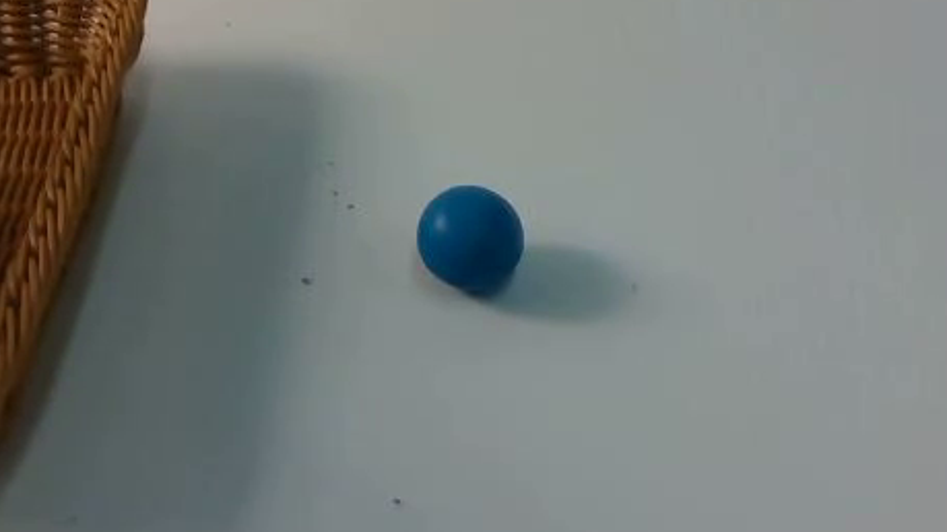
Hey, how wide's the ball?

0.043 m

